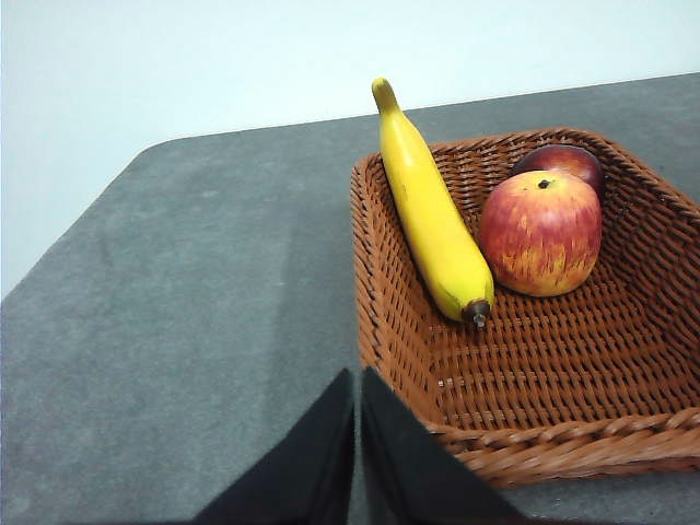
Question: Camera distance of the darker red fruit at column 561, row 161?
A) 23.5 inches
B) 12.9 inches
Answer: B)

Question: How far into the scene is the yellow banana at column 430, row 214, counting from the camera?
A) 6.3 inches
B) 25.3 inches
C) 50.7 inches
D) 12.7 inches
Answer: D)

Question: Out of point column 649, row 34 and the wicker basket at column 547, row 383, which one is the farther away?
A) the wicker basket at column 547, row 383
B) point column 649, row 34
Answer: B)

